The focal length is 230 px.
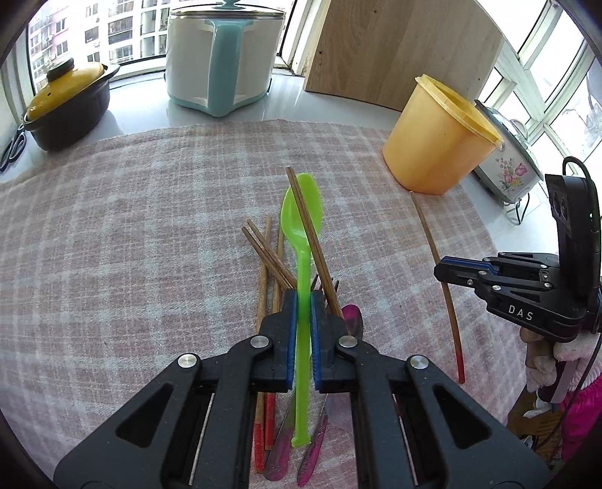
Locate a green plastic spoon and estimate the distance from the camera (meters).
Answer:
[301,225], 0.122 meters

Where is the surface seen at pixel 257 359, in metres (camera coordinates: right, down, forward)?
(-0.015, 0.042, 0.071)

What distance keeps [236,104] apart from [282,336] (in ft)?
0.99

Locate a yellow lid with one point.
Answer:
(70, 84)

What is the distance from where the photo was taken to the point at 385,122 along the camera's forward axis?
40.3cm

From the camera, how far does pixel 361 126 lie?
14.24 inches

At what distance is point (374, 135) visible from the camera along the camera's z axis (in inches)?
13.74

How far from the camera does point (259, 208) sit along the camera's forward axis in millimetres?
217

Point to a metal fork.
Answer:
[315, 281]

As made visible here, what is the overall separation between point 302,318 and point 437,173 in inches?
10.56

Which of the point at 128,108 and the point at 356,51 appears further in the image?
the point at 356,51

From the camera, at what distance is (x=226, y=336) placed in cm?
15.5

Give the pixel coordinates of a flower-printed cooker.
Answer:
[508, 169]

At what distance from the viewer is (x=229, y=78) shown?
20.0 centimetres

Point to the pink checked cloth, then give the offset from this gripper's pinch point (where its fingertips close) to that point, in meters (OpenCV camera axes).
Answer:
(131,225), offset (-0.155, -0.046, 0.040)

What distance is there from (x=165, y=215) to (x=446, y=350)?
1.041ft

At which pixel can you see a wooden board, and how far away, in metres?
[395,49], 0.326 metres

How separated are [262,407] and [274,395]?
0.54 inches

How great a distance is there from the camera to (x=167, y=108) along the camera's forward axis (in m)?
0.26

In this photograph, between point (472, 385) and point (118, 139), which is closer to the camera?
point (472, 385)

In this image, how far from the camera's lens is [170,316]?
0.15 metres

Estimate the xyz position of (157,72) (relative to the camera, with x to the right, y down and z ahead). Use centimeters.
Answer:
(-29.0, -33.3, 30.7)

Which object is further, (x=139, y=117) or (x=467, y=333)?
(x=139, y=117)
